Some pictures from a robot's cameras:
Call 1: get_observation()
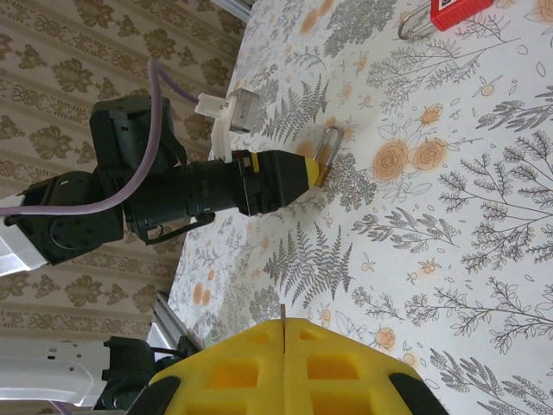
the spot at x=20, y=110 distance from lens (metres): 0.63
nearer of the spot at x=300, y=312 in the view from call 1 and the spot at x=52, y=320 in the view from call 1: spot at x=300, y=312 in the view from call 1
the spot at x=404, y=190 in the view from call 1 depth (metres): 0.30
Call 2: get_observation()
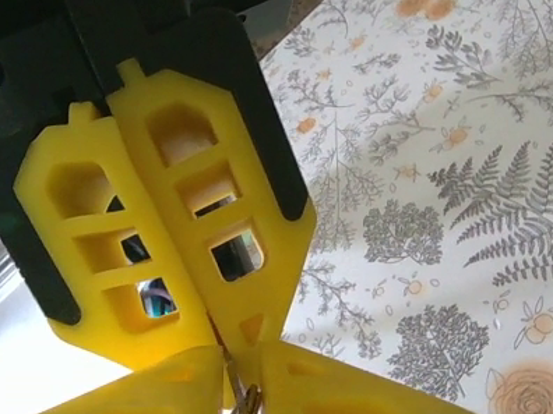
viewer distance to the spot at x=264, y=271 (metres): 0.10
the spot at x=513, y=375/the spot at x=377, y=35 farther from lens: spot at x=377, y=35
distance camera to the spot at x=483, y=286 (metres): 0.34
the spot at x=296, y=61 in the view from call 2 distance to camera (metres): 0.62
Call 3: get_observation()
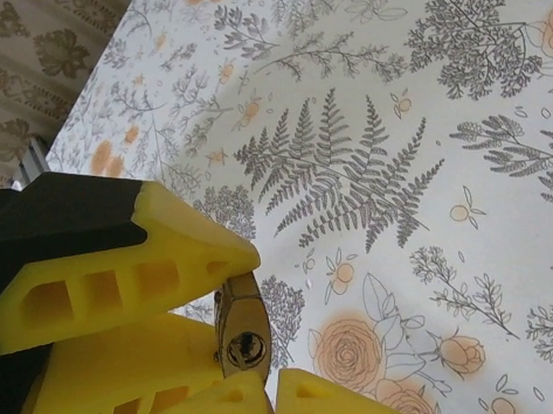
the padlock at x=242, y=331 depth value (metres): 0.11
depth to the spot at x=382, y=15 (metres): 0.29
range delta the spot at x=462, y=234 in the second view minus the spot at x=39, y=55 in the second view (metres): 0.28
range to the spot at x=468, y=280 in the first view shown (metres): 0.24
